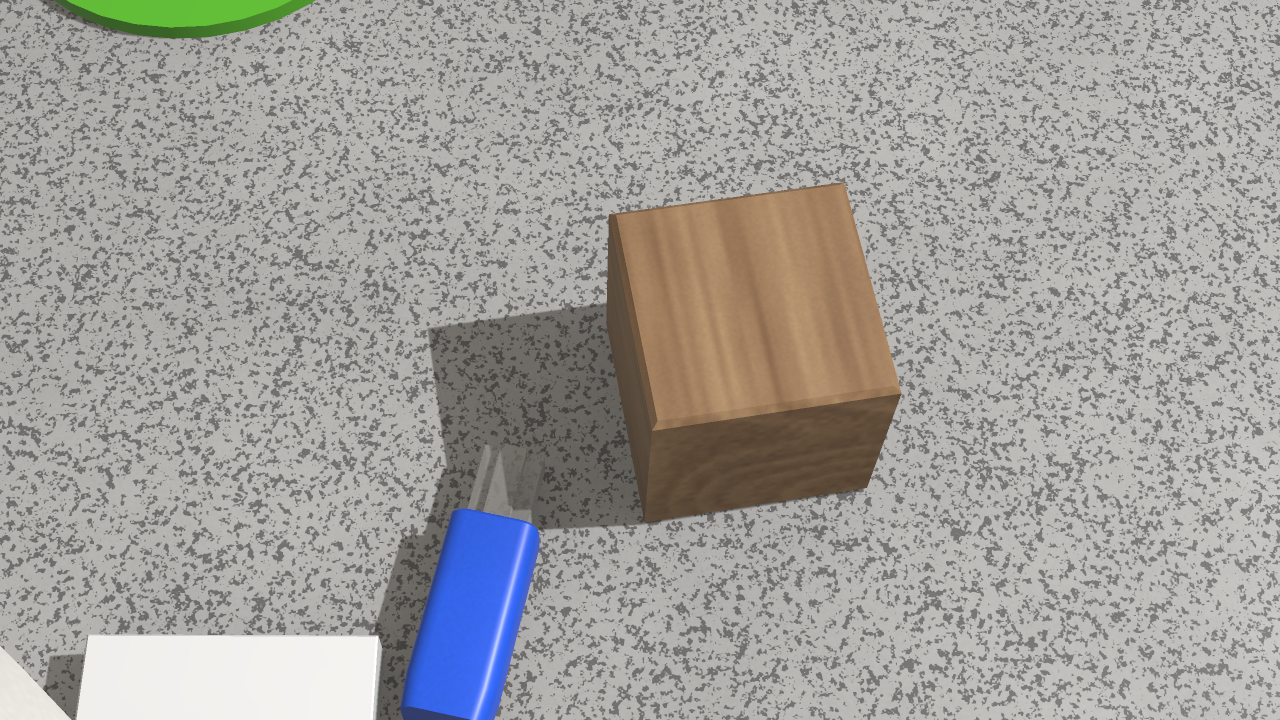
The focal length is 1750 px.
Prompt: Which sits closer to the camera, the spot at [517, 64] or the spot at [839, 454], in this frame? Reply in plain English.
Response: Between the spot at [839, 454] and the spot at [517, 64], the nearer to the camera turns out to be the spot at [839, 454].

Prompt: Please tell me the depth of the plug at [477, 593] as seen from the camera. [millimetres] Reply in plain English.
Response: Relative to the camera, the plug at [477, 593] sits at a depth of 317 mm.

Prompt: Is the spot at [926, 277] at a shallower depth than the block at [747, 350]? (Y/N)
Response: N.

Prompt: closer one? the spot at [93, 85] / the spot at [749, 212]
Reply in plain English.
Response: Looking at the spot at [93, 85] and the spot at [749, 212], the camera sits closer to the spot at [749, 212].

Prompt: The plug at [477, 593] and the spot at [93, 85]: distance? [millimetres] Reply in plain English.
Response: Between the plug at [477, 593] and the spot at [93, 85], the distance is 151 mm.

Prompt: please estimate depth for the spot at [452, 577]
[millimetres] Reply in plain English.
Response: The depth of the spot at [452, 577] is 318 mm.

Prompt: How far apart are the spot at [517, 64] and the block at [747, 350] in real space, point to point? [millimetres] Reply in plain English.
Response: As the crow flies, the spot at [517, 64] to the block at [747, 350] is 113 mm.

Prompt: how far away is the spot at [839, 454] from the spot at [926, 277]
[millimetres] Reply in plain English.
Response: Going straight from the spot at [926, 277] to the spot at [839, 454] covers 59 mm.

